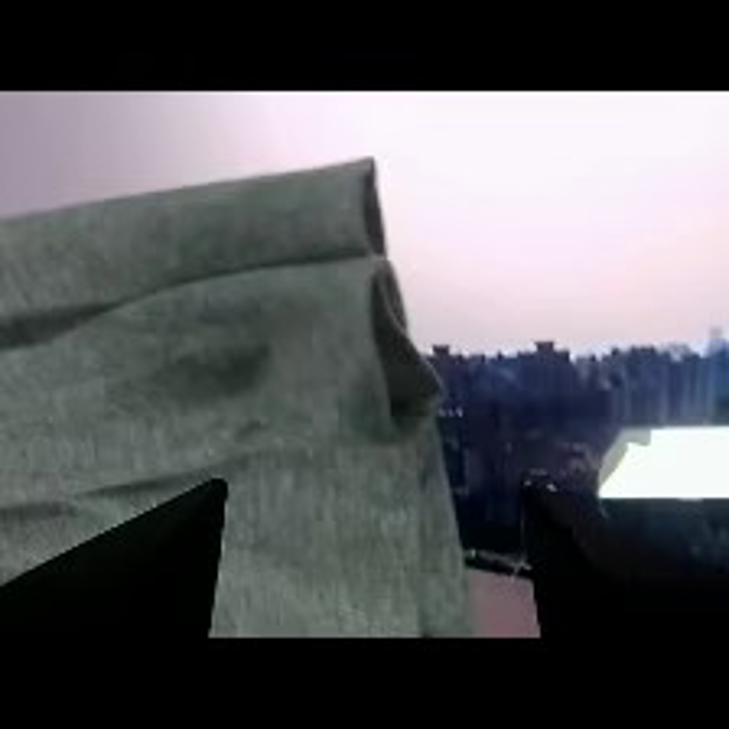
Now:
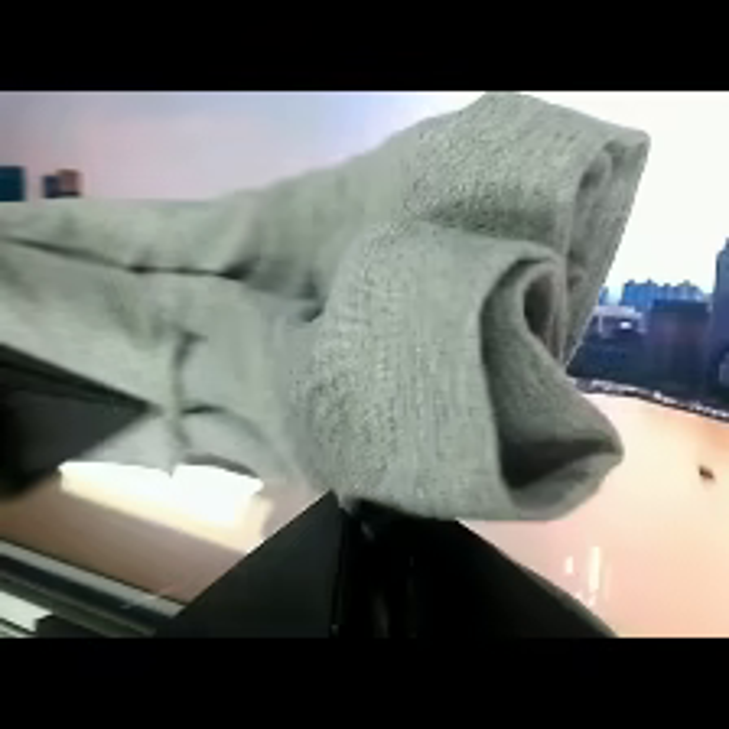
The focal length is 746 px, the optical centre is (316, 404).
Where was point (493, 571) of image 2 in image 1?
on the gripper
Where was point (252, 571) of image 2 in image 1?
on the gripper
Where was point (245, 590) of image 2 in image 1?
on the gripper
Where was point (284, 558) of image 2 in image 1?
on the gripper
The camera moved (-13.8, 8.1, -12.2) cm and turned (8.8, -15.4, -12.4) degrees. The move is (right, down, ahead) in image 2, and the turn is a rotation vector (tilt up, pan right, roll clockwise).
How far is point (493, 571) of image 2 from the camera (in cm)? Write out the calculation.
In image 1: it moves with the camera, so can't triangulate
Depth ≈ 12.6 cm
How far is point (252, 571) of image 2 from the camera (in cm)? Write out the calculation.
In image 1: it moves with the camera, so can't triangulate
Depth ≈ 12.3 cm
